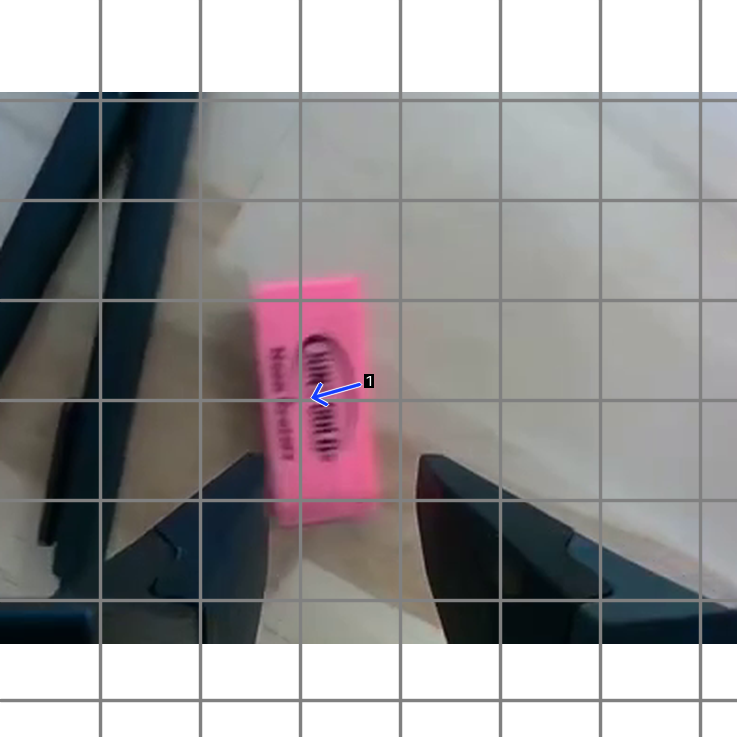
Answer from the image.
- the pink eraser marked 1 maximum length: 4.9 centimetres.
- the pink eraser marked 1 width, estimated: 2.2 centimetres.
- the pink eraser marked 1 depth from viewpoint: 11.9 centimetres.
